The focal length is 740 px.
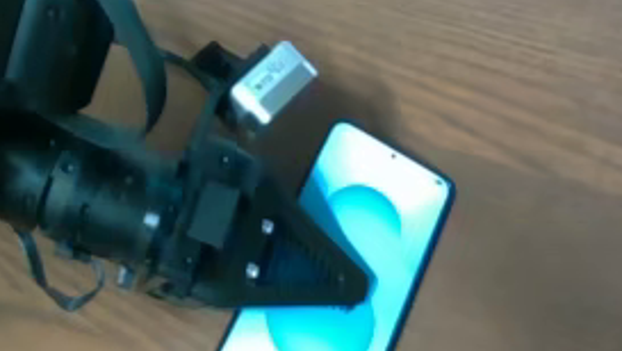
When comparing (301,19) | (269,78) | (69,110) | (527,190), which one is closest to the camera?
(69,110)

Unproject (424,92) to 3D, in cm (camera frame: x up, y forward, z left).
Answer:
(4.9, 45.1, -6.7)

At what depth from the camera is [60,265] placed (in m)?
0.424

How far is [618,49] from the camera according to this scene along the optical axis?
44.5 centimetres

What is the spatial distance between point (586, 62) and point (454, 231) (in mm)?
135

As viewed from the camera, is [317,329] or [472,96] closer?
[317,329]

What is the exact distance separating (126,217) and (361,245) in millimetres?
117

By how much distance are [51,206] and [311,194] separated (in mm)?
127

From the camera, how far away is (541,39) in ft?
1.503

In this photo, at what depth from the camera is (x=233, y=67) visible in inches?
14.31

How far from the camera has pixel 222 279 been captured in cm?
31.0

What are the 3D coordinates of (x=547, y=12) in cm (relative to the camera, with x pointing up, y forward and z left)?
(10.0, 47.0, -14.4)

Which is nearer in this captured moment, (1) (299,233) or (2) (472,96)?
(1) (299,233)

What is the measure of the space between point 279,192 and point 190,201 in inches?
1.56

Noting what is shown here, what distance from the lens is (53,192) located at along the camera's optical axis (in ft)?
0.979

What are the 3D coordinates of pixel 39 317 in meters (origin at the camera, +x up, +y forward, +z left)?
(-0.081, 0.407, 0.155)

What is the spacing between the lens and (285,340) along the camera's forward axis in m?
0.340

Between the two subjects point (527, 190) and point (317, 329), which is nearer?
point (317, 329)

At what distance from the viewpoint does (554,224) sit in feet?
1.277

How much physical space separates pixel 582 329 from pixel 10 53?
0.282 m

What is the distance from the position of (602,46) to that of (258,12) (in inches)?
8.65

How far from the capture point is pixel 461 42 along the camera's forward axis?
469 millimetres

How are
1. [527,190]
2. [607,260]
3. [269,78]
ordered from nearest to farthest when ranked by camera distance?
[269,78], [607,260], [527,190]
